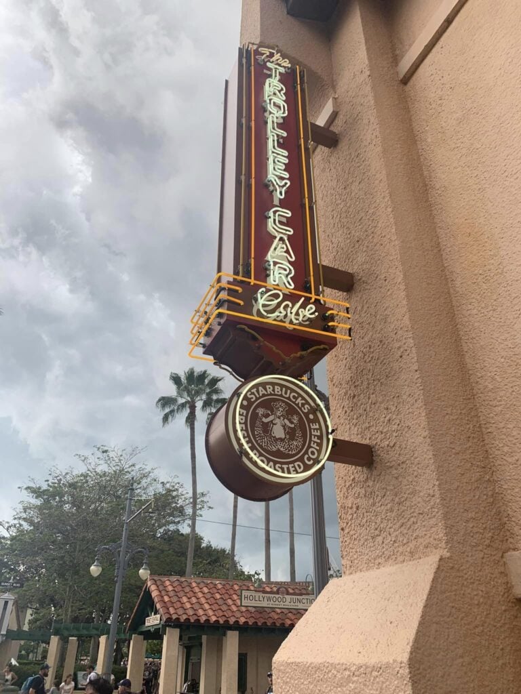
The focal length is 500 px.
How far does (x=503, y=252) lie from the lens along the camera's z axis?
4.24 metres

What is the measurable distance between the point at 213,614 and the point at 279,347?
42.6 feet

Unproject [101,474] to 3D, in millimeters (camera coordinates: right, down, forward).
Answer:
(-11854, 9478, 37156)

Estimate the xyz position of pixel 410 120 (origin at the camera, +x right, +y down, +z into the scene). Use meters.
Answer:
(1.78, -2.69, 5.91)

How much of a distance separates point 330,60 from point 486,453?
19.8ft

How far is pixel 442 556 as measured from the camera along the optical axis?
10.9 ft

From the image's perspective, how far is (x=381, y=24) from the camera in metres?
6.76

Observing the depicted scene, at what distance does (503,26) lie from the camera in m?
4.94

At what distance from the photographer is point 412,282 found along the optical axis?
4539 mm

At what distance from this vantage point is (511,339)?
397cm

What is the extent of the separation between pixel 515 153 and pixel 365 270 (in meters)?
1.64

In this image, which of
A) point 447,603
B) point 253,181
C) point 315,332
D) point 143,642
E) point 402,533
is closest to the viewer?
point 447,603

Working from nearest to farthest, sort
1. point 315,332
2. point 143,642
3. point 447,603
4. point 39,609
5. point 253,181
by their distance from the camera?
point 447,603 < point 315,332 < point 253,181 < point 143,642 < point 39,609

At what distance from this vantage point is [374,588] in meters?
3.63

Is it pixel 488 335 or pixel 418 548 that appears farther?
pixel 488 335

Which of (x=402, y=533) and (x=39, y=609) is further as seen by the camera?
(x=39, y=609)

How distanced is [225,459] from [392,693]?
71.0 inches

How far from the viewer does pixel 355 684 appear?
302cm

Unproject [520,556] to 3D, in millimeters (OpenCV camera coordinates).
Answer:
(1778, 1430, 3408)

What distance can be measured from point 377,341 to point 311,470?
1.46 metres

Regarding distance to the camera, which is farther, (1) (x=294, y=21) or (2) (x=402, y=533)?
(1) (x=294, y=21)

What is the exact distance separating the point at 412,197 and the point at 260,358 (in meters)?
2.38

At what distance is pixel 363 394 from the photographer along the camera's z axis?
463cm
